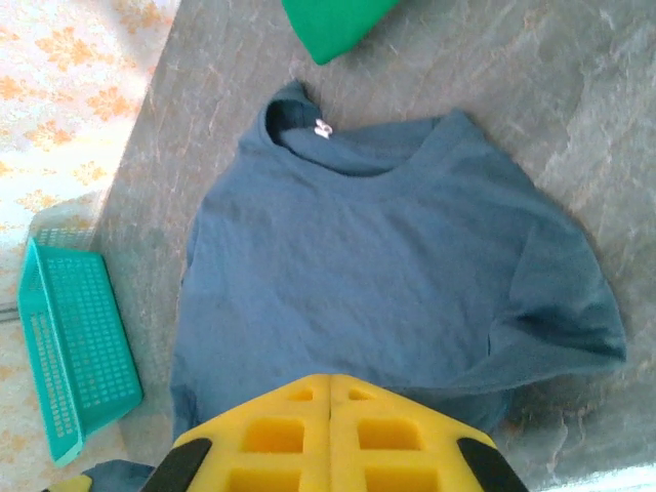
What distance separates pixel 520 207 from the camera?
23.1 cm

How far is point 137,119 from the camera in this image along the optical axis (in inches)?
22.60

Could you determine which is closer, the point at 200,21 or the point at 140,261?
the point at 200,21

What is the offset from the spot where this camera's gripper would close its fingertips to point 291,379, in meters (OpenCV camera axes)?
(-0.040, 0.098, 0.295)

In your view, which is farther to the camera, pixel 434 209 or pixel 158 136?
pixel 158 136

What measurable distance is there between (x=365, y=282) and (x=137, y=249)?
0.448 metres

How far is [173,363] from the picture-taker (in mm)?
538

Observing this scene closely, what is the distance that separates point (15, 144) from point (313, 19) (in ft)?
1.600

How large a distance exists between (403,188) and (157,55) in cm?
42.0

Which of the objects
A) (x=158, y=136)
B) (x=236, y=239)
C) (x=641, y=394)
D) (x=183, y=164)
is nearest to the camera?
(x=641, y=394)

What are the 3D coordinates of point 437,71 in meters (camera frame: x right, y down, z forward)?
(0.068, -0.111, 0.257)

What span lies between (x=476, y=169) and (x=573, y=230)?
6.6cm

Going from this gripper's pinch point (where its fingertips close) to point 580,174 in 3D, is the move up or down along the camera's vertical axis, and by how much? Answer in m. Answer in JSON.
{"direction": "up", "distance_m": 0.071}

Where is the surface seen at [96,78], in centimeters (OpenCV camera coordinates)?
(-30.2, -21.1, 51.0)

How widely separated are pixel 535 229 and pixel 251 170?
0.252 m

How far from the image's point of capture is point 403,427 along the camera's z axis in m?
0.071

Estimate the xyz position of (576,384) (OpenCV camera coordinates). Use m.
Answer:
(0.135, 0.079, 0.220)

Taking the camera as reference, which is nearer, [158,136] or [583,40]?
[583,40]

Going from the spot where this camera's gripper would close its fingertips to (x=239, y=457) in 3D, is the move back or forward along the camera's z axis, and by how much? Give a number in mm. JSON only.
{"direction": "back", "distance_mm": 34}

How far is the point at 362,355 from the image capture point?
324 millimetres

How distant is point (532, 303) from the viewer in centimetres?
22.1

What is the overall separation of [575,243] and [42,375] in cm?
91.2

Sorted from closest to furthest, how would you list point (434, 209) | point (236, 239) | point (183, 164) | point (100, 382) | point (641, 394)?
point (641, 394)
point (434, 209)
point (236, 239)
point (183, 164)
point (100, 382)

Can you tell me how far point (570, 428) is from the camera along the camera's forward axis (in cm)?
22.4

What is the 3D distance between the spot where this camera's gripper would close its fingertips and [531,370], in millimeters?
151

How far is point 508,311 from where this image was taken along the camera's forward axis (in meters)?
0.236

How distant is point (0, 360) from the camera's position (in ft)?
2.607
